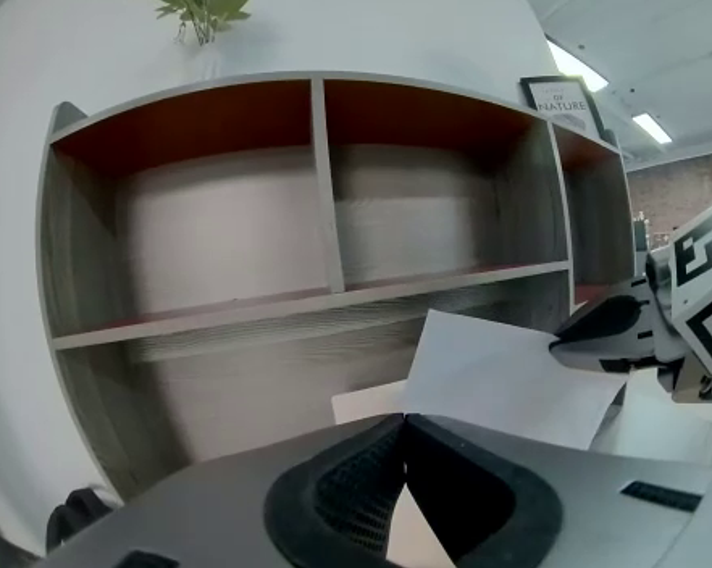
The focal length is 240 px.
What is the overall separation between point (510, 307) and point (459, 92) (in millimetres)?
356

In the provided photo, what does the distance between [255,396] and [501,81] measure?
0.757 metres

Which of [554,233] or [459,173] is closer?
[554,233]

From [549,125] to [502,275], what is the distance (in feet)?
0.812

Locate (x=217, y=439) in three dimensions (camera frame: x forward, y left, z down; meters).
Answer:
(0.323, 0.225, 0.235)

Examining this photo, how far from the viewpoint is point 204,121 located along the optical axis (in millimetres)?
236

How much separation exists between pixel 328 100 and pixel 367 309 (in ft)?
0.864

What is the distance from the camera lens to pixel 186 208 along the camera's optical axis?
313mm

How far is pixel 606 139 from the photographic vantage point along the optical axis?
0.998 ft

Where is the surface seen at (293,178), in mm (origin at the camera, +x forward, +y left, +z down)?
(337, 92, -149)

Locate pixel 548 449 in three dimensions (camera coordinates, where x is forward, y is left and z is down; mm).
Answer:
(53, -60, 54)

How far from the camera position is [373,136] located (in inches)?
12.98

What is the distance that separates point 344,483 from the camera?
2.49 inches

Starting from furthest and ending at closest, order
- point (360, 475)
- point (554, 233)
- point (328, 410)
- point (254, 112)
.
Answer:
point (328, 410)
point (554, 233)
point (254, 112)
point (360, 475)

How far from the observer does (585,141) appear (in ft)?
0.914

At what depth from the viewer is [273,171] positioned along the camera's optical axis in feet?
1.089

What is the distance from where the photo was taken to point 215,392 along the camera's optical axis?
1.057 feet

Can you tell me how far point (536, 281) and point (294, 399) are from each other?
0.418 metres

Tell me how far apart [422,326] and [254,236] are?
0.280 m

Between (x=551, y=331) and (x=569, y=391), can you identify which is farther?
(x=551, y=331)

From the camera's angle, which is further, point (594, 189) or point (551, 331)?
point (594, 189)

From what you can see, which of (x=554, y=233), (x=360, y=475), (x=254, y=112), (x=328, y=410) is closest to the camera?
(x=360, y=475)

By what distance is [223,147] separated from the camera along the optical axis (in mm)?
303
